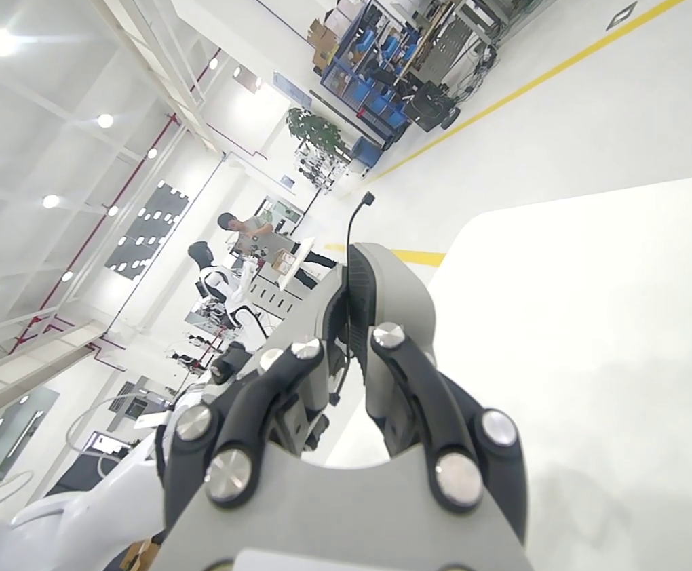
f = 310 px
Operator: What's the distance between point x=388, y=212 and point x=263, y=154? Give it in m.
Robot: 5.27 metres
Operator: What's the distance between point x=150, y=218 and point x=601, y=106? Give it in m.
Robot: 8.49 metres
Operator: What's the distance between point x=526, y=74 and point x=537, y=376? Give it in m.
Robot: 2.91 metres
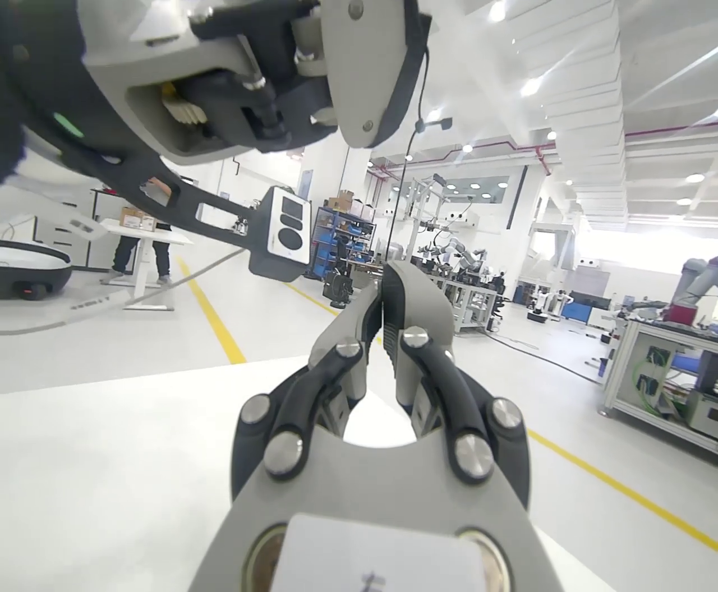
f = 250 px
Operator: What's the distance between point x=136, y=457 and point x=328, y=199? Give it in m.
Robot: 5.67 metres
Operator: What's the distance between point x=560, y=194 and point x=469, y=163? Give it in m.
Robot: 2.64 metres
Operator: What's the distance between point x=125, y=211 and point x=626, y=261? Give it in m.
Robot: 9.52 metres
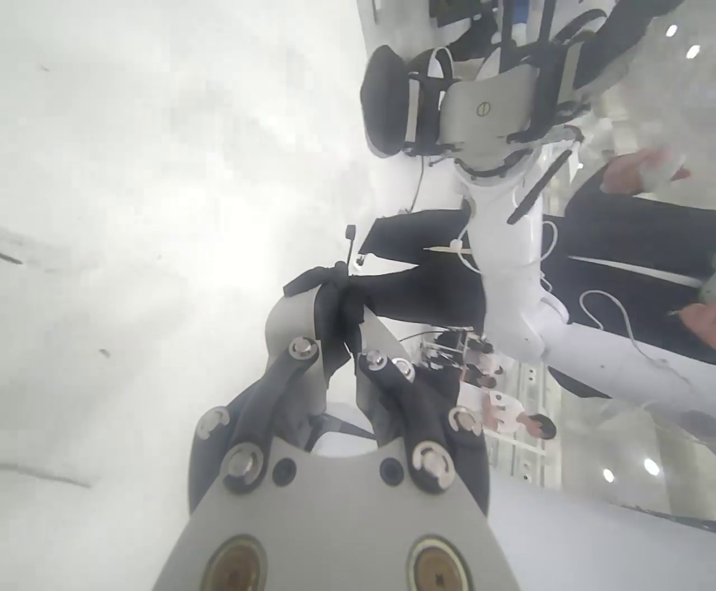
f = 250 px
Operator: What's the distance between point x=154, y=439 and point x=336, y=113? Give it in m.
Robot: 0.43 metres
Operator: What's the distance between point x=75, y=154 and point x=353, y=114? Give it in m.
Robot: 0.36 metres
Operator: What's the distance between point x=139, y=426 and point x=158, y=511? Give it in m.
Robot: 0.09 metres
